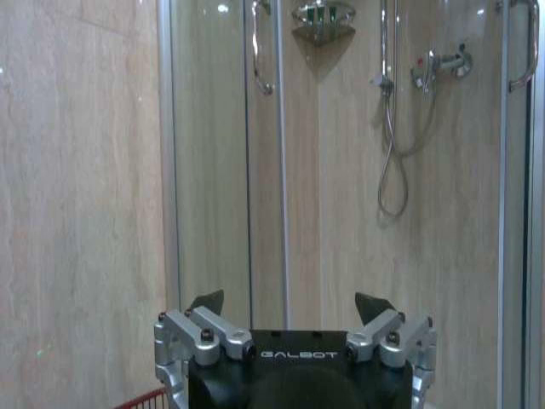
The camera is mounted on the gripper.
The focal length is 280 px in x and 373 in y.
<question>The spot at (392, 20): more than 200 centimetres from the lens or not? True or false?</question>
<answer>false</answer>
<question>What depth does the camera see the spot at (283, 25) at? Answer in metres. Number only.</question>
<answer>1.259</answer>
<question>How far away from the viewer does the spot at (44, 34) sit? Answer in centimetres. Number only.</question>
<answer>67.5</answer>
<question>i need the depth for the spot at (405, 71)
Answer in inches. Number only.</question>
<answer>45.3</answer>
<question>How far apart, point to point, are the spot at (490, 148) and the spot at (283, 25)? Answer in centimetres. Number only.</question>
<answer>90.0</answer>
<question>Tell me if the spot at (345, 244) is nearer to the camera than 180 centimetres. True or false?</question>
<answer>true</answer>
